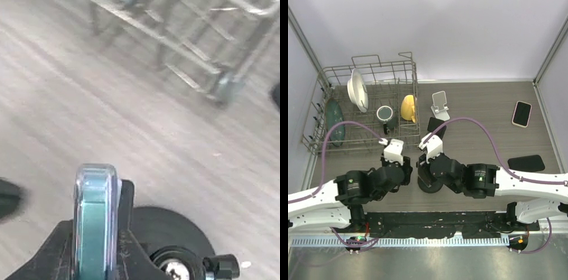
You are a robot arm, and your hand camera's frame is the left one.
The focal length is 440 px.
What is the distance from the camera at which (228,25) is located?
429 millimetres

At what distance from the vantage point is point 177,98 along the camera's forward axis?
0.403 metres

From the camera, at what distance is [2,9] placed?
427 mm

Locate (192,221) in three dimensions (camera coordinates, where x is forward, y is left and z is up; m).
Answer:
(0.366, -0.043, -0.068)

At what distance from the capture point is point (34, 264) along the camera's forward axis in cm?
10.1

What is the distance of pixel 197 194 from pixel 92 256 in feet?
0.907

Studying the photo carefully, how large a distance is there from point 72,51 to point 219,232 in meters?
0.210

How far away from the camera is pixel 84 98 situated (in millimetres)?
399

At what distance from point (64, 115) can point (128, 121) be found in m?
0.057

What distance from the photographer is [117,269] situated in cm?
10.1

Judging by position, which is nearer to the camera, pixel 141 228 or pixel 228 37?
pixel 141 228

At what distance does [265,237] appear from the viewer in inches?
14.37

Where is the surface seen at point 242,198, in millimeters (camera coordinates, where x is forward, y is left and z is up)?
(375, -86, -50)

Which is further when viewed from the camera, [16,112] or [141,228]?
[16,112]

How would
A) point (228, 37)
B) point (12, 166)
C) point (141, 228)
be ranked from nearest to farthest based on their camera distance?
point (141, 228) < point (12, 166) < point (228, 37)

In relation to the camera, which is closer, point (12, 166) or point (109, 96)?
point (12, 166)

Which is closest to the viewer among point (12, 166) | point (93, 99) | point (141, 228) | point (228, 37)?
point (141, 228)

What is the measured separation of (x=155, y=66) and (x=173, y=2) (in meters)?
0.070

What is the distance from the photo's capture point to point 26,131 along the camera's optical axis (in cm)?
38.6

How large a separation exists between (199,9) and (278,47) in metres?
0.081

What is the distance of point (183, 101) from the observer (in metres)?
0.402

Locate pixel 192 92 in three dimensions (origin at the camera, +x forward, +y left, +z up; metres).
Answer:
(0.406, -0.046, 0.042)
